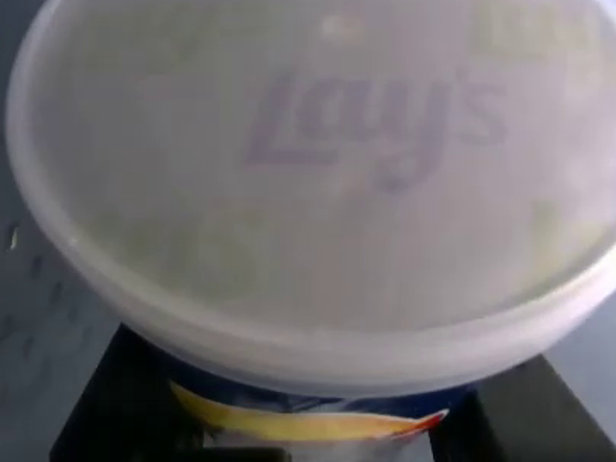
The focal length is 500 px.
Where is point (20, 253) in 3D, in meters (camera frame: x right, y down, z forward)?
(-0.121, 0.010, 0.200)

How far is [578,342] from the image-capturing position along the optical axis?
0.918 ft

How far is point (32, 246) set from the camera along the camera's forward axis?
20.3 cm

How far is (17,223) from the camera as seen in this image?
0.627ft

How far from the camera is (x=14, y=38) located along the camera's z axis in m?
0.152

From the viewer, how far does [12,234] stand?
0.192 metres

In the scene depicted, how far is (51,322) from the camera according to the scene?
234 mm

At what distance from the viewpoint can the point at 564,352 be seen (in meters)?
0.276

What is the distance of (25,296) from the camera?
0.214 meters

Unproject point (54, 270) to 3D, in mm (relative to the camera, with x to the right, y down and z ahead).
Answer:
(-116, 18, 219)

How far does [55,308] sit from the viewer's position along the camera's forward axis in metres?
0.232

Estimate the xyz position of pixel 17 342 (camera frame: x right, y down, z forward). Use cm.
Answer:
(-13.8, 5.3, 22.6)
